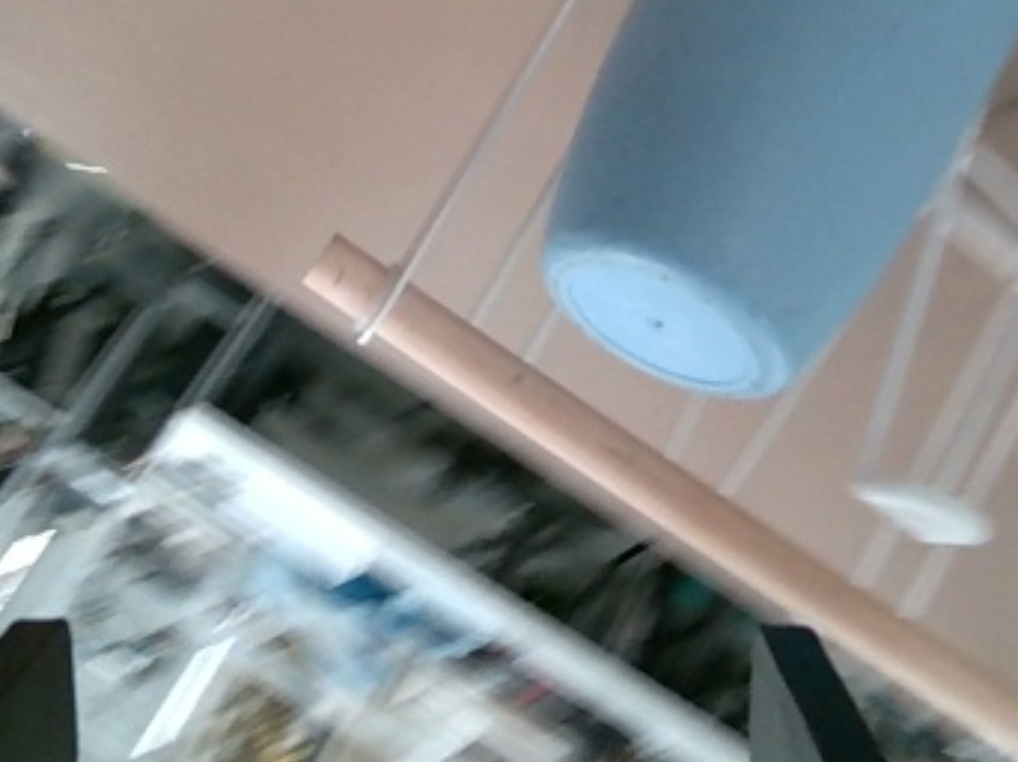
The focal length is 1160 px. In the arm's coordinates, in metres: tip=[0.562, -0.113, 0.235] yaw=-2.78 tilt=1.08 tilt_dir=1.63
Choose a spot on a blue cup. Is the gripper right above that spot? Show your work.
Blue cup: pixel (799, 90)
Going straight down, the gripper lands at: (666, 233)
Gap right in the picture ≈ 0.010 m
Gap up in the picture ≈ 0.008 m
Picture right, in the arm's axes = (cos(yaw), sin(yaw)) = (cos(-2.78), sin(-2.78)) = (-0.935, -0.354)
Picture up, in the arm's axes = (-sin(yaw), cos(yaw)) = (0.354, -0.935)
Move = gap right × picture right + gap up × picture up = 0.010 × (-0.935, -0.354) + 0.008 × (0.354, -0.935) = (-0.007, -0.011) m
Goal = tip + move = (0.562, -0.113) + (-0.007, -0.011) = (0.555, -0.124) m
Distance to move = √((-0.007)² + (-0.011)²) = 0.013 m
Lined up (within 0.02 m)? 0.013 < 0.02, so yes
